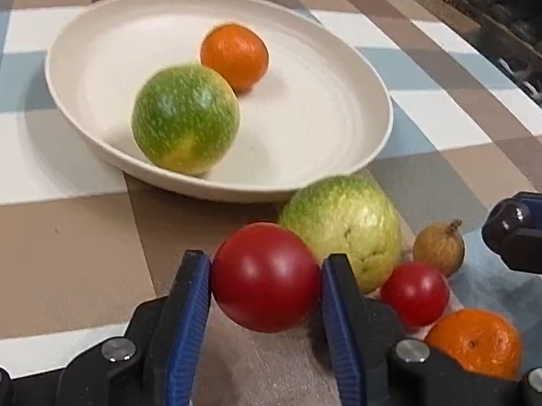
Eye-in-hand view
Edge to edge, the large green fruit at column 187, row 115 spans 4 cm.
Side to side, the width of the red fruit at column 263, row 279 is about 3 cm.
Looking at the red fruit at column 263, row 279 and the large green fruit at column 187, row 115, what sits nearer the lens is the red fruit.
The scene depth at the plate is 27 cm.
